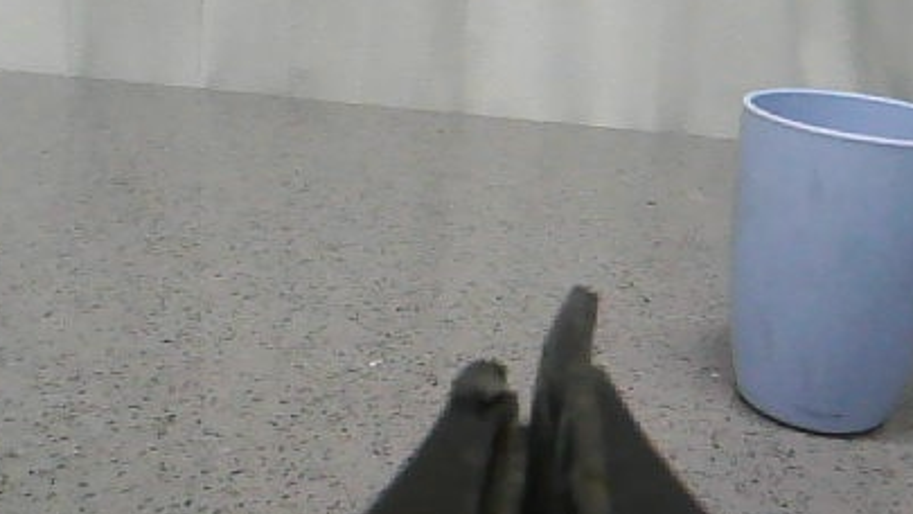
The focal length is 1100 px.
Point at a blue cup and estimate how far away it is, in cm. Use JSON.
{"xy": [855, 183], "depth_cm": 33.5}
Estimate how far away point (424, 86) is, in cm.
78.9
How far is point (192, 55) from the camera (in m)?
0.776
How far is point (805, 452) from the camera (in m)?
0.362
